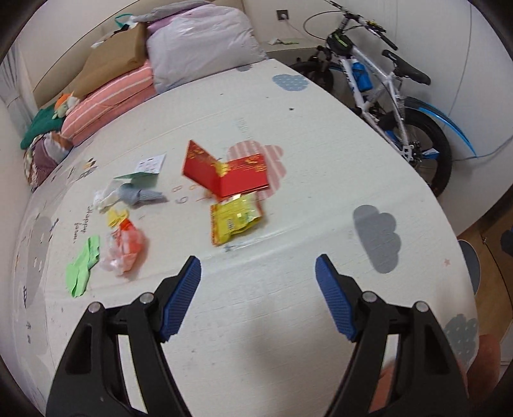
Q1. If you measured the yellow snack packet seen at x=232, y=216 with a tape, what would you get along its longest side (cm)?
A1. I'd guess 8 cm.

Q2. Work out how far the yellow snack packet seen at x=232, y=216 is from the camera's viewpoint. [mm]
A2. It's about 272 mm away.

